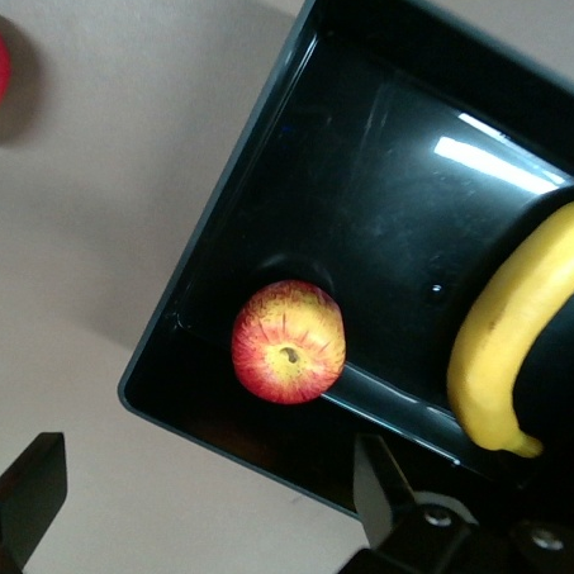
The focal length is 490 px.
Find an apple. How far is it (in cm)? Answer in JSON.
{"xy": [288, 344], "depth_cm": 28.7}
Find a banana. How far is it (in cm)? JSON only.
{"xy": [522, 346], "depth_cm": 30.4}
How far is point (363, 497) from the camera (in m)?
0.139
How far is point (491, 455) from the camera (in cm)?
37.4
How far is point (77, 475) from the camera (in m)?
0.417
